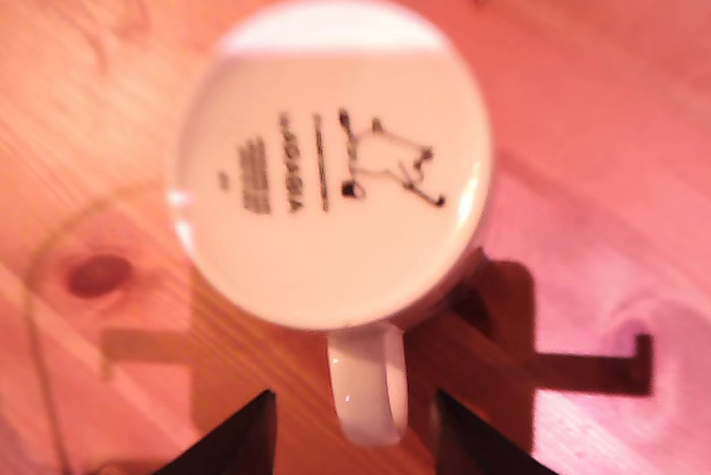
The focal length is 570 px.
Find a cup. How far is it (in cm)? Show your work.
Location: (331, 159)
Edge pixels: (271, 322), (411, 12)
Size in the image = √((411 - 271)² + (322 - 12)²) = 340 px
Real size ≈ 7.2 cm
Distance = focal length · real size / size in the image = 570 · 7.2 / 340 = 12.1 cm
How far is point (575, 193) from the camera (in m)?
0.19
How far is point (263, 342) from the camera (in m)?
0.20
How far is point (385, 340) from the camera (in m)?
0.14
